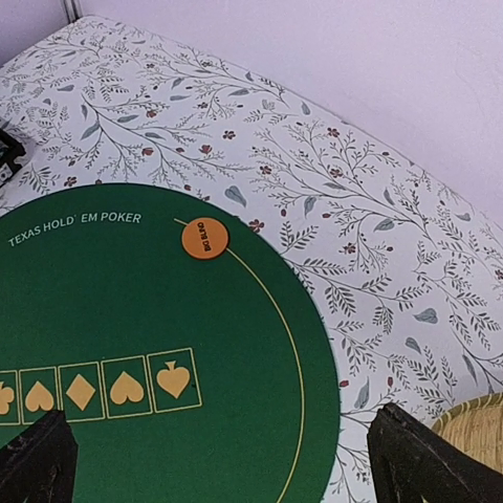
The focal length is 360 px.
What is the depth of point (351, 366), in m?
0.317
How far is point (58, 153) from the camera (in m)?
0.440
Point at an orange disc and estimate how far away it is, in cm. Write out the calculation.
Pixel: (205, 238)
Edge pixels: (181, 238), (228, 238)
Size in pixels = 228 − 181 = 47 px
Real size ≈ 4.9 cm
Depth = focal length × real size / size in pixels = 360 × 4.9 / 47 = 37.5 cm
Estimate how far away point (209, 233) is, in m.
0.377
